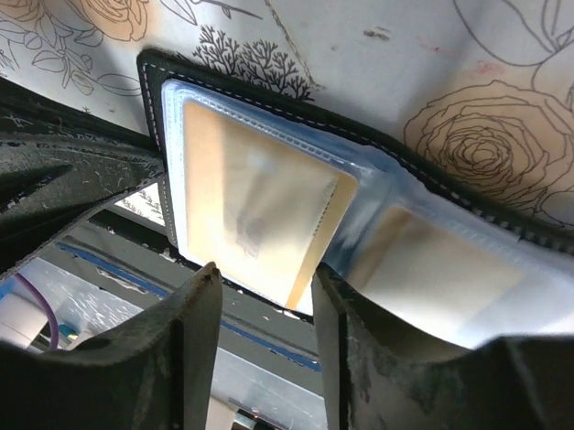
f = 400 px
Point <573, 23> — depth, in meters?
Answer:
0.071
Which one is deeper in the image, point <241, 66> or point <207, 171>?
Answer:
point <207, 171>
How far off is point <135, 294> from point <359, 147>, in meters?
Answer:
0.246
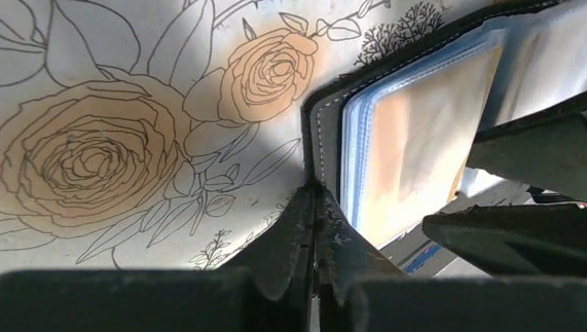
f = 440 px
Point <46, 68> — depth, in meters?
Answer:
0.074
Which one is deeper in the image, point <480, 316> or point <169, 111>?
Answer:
point <169, 111>
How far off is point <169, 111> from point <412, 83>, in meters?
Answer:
0.072
